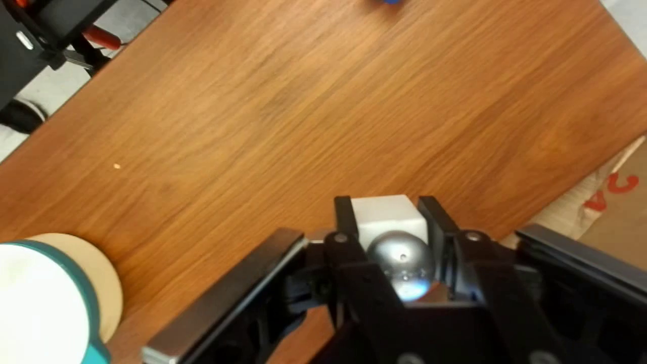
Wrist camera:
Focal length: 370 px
Question: Give the 3D distance separating the spot at pixel (468, 79) and the spot at pixel (24, 274). No need to be exact. Reply in plain English.
Answer: The distance is about 0.39 metres.

Question: Checking: how far is the spot at pixel (174, 51) from my camera right now? No need to be exact. Reply in plain English.
Answer: It's 0.33 metres away.

Question: Distance of the spot at pixel (425, 175) from the lens? No need to be exact. Reply in plain English.
Answer: About 0.33 metres from the camera.

Question: Is the spot at pixel (387, 321) at less than 0.2 metres from the camera? (Y/N)
Answer: Y.

Question: How far is the spot at pixel (24, 274) from me, looking through this camera? No need to be exact. Reply in plain English.
Answer: 0.29 metres from the camera.

Question: Estimate the camera's range to the spot at pixel (483, 164). No need to be exact. Reply in plain English.
Answer: Around 0.33 metres.

